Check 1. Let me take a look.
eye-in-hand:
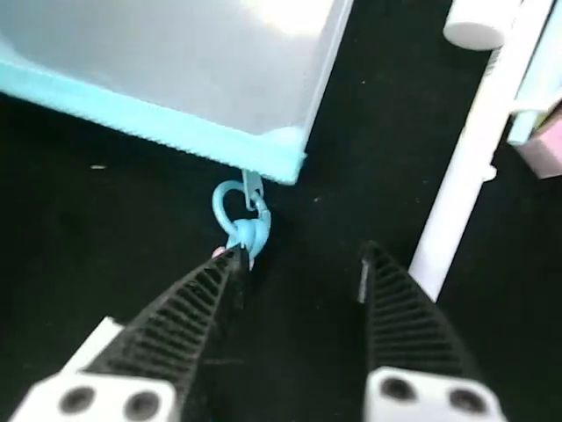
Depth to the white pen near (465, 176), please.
13.7cm
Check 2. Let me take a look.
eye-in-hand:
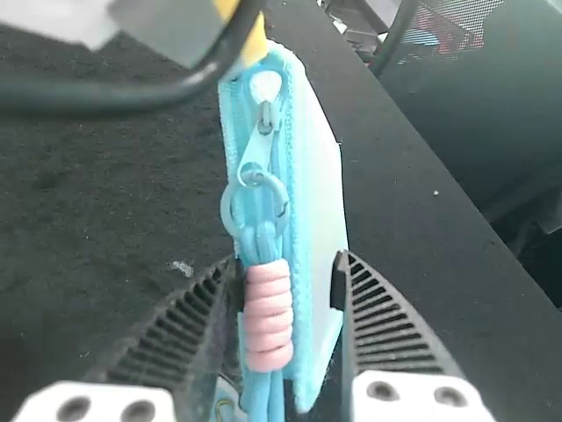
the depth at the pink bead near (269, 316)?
12.0cm
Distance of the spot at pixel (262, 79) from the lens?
12.9cm
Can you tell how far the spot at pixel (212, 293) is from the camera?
11.1cm
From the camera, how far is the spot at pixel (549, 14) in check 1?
13.7cm
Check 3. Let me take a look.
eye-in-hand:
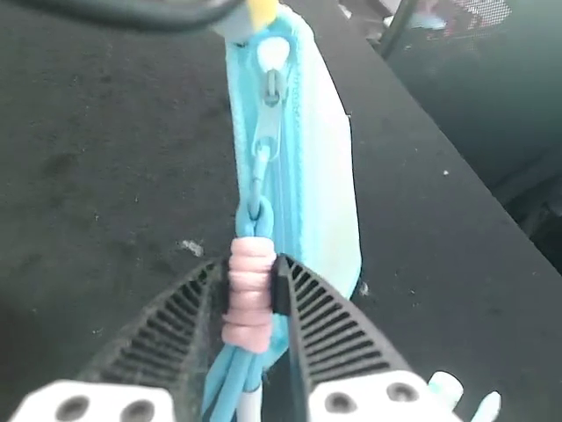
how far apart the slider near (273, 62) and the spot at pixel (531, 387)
32.4cm
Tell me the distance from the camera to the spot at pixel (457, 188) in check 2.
46.4cm
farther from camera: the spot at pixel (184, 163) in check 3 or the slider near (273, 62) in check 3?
The spot at pixel (184, 163) in check 3
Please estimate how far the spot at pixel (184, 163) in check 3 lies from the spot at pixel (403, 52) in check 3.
55.0cm
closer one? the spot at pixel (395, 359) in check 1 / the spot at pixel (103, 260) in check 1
The spot at pixel (395, 359) in check 1
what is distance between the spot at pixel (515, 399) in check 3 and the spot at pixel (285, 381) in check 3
18.5cm
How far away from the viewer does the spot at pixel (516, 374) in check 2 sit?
33.4cm
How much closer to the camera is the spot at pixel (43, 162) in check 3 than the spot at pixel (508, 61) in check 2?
30.6cm
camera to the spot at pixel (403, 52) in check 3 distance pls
71.2cm
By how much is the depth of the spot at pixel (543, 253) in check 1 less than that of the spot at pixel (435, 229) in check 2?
25.6cm
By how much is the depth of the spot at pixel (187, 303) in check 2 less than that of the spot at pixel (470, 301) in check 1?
4.7cm
